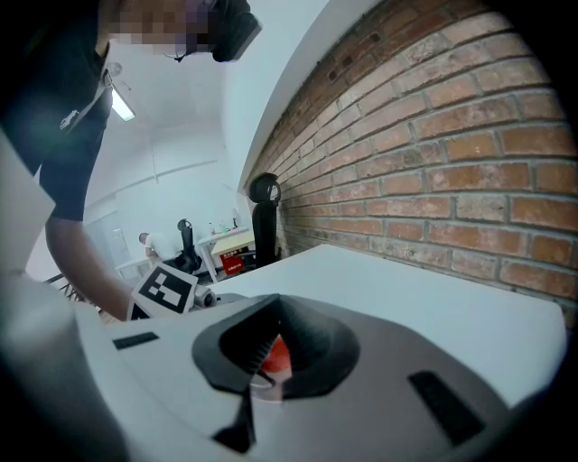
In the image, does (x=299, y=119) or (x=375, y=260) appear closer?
(x=375, y=260)

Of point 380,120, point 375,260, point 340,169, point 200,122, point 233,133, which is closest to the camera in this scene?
point 380,120

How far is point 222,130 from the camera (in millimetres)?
1989

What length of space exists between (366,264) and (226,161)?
250.3 cm

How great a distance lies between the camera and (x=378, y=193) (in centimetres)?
32.7

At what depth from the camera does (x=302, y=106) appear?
459 millimetres

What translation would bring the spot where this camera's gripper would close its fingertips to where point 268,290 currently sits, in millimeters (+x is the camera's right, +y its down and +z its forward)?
(-43, 121, 266)

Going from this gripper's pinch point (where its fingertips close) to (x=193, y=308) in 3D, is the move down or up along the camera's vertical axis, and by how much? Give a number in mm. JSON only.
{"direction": "down", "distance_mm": 43}

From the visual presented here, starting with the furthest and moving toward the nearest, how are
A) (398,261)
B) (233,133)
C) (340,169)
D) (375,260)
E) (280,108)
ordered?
1. (233,133)
2. (280,108)
3. (340,169)
4. (375,260)
5. (398,261)

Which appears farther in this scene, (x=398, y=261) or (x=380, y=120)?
(x=398, y=261)

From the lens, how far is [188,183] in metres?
1.90

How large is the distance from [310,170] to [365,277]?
468 millimetres

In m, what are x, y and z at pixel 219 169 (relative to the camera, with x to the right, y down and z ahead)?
(-1.115, -1.023, 2.071)

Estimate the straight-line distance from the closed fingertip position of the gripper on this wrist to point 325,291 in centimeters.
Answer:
24.9

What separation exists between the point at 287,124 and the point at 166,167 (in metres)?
2.35

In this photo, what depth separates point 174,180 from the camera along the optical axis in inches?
71.12

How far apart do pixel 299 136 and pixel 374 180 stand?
409mm

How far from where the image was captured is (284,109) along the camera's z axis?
512 mm

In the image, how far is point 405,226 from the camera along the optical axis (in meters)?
0.28

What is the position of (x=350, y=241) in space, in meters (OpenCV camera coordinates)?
(0.237, 0.043, 0.470)

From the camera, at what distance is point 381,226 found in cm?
34.5

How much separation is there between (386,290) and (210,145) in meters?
2.79

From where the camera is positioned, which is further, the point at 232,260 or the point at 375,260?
the point at 232,260

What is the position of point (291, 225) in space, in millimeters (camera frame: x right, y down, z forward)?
(35, -29, 893)

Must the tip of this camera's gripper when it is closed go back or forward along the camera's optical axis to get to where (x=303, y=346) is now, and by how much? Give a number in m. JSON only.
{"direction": "back", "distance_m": 0.034}

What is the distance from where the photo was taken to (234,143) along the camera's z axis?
126.1 cm

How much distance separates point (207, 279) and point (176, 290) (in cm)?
239.3
